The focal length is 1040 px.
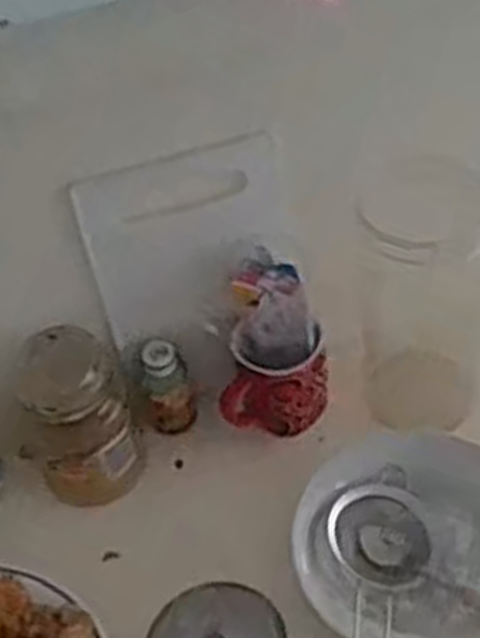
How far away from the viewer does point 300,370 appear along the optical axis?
760 mm

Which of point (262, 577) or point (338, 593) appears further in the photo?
point (262, 577)

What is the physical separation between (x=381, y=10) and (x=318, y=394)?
28.8 centimetres

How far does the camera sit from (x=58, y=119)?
0.620m

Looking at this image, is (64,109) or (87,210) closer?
(64,109)

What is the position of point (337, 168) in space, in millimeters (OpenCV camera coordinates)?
(67, -105, 712)

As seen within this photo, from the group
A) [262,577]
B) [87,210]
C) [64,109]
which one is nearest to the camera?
[64,109]

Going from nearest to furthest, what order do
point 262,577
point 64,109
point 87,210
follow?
point 64,109 → point 87,210 → point 262,577

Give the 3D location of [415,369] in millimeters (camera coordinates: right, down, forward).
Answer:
(134, 38, 787)

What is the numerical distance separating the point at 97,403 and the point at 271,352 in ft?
0.444

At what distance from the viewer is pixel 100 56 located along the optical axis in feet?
1.987

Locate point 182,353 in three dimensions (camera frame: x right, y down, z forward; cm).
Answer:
(-4.4, 2.6, 79.9)

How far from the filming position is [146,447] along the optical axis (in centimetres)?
80.8

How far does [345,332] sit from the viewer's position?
77.5 cm

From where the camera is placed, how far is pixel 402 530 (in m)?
0.704

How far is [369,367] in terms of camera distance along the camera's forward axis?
790 mm

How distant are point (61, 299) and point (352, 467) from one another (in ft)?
0.764

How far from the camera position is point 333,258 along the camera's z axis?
74.3 centimetres

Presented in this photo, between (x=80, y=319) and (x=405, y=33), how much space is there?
30.3cm

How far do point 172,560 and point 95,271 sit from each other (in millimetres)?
227

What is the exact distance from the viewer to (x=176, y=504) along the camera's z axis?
31.34 inches

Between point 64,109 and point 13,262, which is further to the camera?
point 13,262

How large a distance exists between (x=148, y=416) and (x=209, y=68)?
0.919ft
